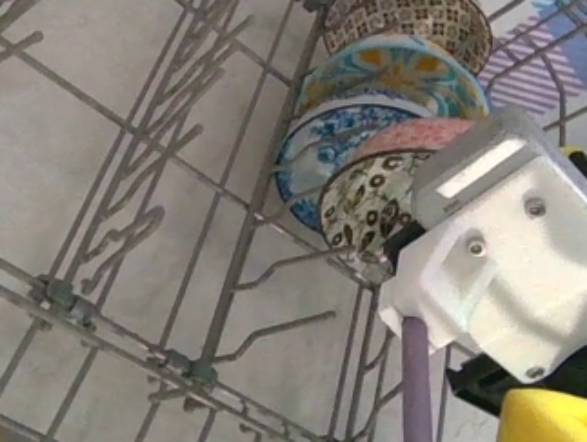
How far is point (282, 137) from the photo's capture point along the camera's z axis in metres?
0.492

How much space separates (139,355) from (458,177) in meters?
0.250

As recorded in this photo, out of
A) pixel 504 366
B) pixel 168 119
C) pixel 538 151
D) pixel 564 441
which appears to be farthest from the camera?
pixel 168 119

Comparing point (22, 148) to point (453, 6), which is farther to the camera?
point (453, 6)

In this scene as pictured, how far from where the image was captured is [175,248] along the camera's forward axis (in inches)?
17.10

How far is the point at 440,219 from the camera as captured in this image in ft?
0.692

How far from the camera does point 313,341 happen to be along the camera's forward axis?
0.473 metres

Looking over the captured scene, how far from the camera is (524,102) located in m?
0.724

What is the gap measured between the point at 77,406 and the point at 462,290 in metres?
0.233

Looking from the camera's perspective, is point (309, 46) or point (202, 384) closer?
point (202, 384)

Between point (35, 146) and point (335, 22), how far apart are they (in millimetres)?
228

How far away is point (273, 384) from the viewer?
44.2 cm

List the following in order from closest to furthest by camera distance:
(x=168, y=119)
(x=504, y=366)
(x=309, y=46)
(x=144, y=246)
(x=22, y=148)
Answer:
(x=504, y=366)
(x=22, y=148)
(x=144, y=246)
(x=168, y=119)
(x=309, y=46)

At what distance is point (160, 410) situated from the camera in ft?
1.293

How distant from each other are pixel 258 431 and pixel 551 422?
12.18 inches

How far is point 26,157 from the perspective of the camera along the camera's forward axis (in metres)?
0.393

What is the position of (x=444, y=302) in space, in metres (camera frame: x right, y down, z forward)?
(0.043, 0.023, 0.210)

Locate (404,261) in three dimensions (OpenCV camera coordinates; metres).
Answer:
(0.033, 0.011, 0.217)

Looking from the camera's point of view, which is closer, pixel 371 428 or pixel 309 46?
pixel 371 428

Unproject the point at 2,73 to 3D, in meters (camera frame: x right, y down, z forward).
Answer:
(-0.170, -0.086, 0.400)

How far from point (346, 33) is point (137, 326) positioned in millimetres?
240

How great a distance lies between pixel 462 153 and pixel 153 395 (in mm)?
241

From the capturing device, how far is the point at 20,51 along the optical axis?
40.7cm
